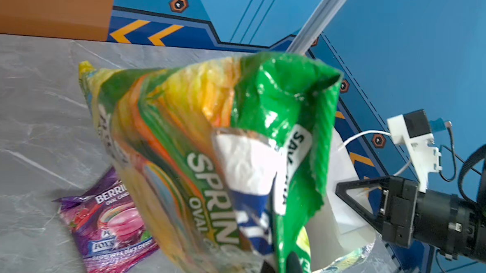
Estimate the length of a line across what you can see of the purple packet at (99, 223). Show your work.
Actual size ≈ 12.3 cm
Opposite edges: (83, 194), (126, 271)
Size in the image = √((126 − 83)² + (271 − 194)²) = 88 px
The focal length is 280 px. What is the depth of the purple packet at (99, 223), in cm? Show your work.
Depth = focal length × actual size / size in the image = 280 × 12.3 / 88 = 39.1 cm
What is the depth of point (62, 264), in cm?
37.7
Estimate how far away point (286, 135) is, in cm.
7.9
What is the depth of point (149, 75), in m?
0.096
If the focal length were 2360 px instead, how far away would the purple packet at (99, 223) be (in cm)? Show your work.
Depth = focal length × actual size / size in the image = 2360 × 12.3 / 88 = 329.9 cm
